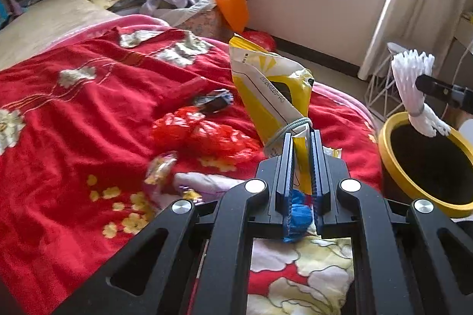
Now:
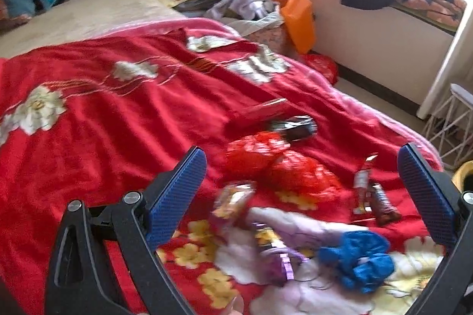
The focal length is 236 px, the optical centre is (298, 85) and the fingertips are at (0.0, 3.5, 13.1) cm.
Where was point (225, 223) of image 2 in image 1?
[154, 188]
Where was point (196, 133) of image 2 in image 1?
[130, 119]
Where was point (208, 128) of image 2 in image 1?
[140, 113]
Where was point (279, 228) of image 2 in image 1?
[200, 188]
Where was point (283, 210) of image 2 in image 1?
[204, 173]
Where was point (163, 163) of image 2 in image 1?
[104, 148]
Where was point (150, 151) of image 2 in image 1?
[95, 142]
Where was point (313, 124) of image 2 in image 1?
[230, 95]
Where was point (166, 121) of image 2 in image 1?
[105, 115]
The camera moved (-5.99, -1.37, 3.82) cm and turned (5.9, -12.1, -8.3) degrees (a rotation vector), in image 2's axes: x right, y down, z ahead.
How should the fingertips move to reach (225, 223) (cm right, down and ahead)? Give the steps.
Match in image 1: (154, 188)
Lens distortion: too large to triangulate
Depth ≈ 18.2 cm
Right of the camera ≈ -6.8 cm
Down from the camera ≈ 12.7 cm
From the fingertips = (right, down, depth) - fingertips = (-6.8, 12.7, 18.2) - (0.0, 3.5, 13.1) = (-6.8, 9.2, 5.1) cm
Between the fingers? no
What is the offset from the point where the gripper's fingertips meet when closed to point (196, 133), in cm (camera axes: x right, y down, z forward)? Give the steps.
Match in image 1: (130, 119)
Lens distortion: too large to triangulate
Depth ≈ 29.6 cm
Right of the camera ≈ -14.0 cm
Down from the camera ≈ 6.6 cm
From the fingertips = (right, down, depth) - fingertips = (-14.0, 6.6, 29.6) - (0.0, 3.5, 13.1) = (-14.0, 3.1, 16.5) cm
Between the fingers? no
